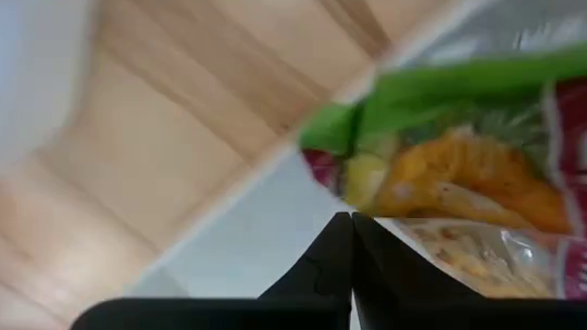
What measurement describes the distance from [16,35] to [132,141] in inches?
2.05

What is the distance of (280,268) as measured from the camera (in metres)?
0.157

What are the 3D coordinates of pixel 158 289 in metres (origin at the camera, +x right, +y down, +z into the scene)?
(-0.063, 0.059, 0.168)

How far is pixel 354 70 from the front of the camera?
0.126m

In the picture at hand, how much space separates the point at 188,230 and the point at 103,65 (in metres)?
0.073

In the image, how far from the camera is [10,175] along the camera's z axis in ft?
0.498

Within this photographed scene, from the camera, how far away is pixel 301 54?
126 mm

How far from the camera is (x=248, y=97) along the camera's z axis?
0.133m

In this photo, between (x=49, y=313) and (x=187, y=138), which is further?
(x=49, y=313)

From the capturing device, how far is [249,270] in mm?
159

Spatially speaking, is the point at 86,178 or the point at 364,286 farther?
the point at 86,178

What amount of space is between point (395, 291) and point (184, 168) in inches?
4.21

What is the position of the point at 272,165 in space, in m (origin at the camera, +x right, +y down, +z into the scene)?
(-0.008, 0.000, 0.141)

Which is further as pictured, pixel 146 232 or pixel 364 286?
pixel 146 232

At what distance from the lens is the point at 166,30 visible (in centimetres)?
12.7

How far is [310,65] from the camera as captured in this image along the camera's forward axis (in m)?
0.127

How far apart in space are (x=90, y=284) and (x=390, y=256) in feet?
0.511

